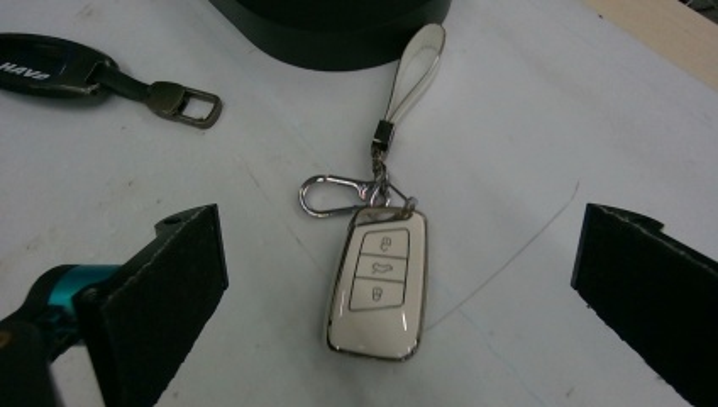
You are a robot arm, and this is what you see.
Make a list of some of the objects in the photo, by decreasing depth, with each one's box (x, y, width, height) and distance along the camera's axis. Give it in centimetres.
- black key fob: [0, 34, 117, 64]; 21.3 cm
- black round base: [210, 0, 240, 71]; 19.7 cm
- white car key fob: [325, 207, 102, 154]; 15.3 cm

